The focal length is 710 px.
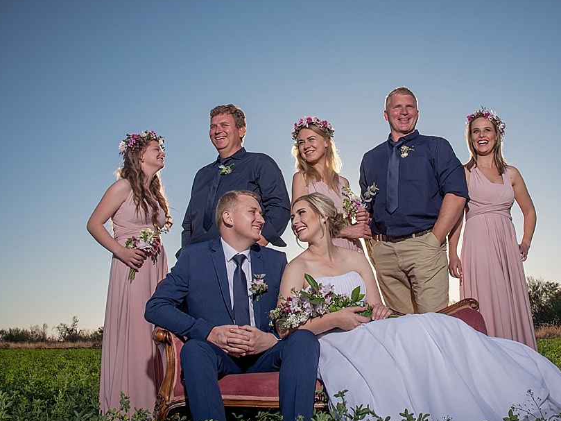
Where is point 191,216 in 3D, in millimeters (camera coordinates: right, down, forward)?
(-822, 57, 6659)

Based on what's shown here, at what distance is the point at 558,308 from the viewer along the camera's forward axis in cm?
2067

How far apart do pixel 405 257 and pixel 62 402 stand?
10.6 feet

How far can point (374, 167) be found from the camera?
6.49 meters

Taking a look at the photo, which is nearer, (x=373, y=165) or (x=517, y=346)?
(x=517, y=346)

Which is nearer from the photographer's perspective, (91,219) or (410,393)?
(410,393)

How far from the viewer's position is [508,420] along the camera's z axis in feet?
12.9

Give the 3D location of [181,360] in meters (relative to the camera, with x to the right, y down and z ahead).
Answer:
(-0.64, 0.97, 4.67)

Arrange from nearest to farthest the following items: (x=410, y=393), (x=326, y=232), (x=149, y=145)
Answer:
(x=410, y=393), (x=326, y=232), (x=149, y=145)

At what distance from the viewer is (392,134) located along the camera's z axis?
645 cm

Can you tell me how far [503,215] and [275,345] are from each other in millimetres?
2883

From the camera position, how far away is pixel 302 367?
4411 millimetres

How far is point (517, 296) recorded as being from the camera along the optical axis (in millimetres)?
6430

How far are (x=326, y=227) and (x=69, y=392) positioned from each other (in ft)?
13.9

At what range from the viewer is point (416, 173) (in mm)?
6195

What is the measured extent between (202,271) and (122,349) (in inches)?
57.7

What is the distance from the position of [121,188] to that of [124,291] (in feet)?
3.04

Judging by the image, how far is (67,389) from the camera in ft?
27.7

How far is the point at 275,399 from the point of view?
182 inches

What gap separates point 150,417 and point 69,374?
4.27 meters

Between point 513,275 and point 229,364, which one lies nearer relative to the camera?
point 229,364

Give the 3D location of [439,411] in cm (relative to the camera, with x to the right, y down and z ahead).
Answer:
(100, 126, 440)

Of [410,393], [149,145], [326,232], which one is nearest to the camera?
[410,393]
